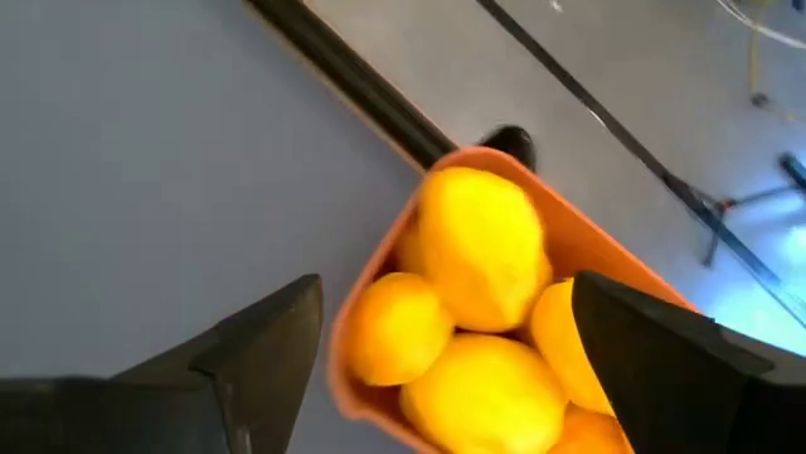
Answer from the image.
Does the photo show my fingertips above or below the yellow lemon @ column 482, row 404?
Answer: Above
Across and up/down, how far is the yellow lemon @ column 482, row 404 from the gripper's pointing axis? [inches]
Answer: Right: 1.1 inches and down: 3.6 inches
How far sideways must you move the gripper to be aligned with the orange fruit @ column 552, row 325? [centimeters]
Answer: Right: 6.3 centimeters
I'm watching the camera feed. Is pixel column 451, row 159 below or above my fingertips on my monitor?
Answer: Above
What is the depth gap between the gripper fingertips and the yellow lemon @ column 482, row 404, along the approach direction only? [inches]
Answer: Roughly 2.2 inches
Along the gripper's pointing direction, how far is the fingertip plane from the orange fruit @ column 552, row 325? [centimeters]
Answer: Roughly 7.7 centimeters
